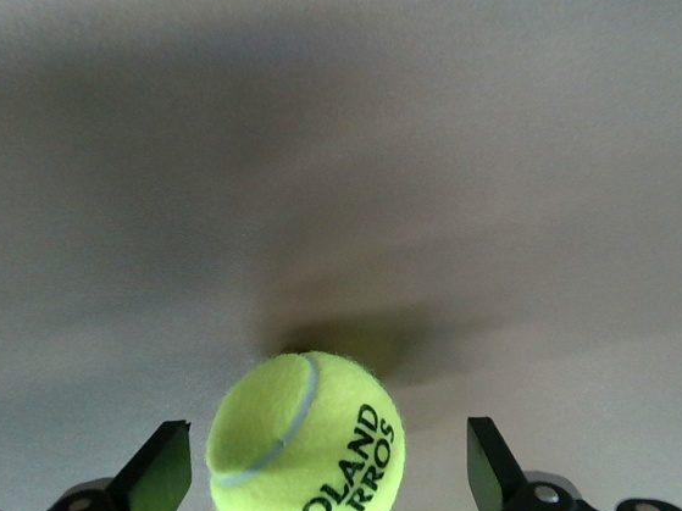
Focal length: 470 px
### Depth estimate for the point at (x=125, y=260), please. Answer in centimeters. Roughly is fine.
From the viewpoint of this photo, the point at (x=125, y=260) is 16 cm away.

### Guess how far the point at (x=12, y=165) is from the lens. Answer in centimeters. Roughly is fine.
Measured from the camera, the point at (x=12, y=165) is 14 cm away.

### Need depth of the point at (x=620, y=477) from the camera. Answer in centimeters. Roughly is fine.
The range from the camera to the point at (x=620, y=477) is 23 cm.

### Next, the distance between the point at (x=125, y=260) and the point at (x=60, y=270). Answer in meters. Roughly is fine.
The real-world distance between the point at (x=125, y=260) and the point at (x=60, y=270) is approximately 0.02 m.

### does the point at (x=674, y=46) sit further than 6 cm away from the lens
yes

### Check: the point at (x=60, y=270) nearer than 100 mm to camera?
no

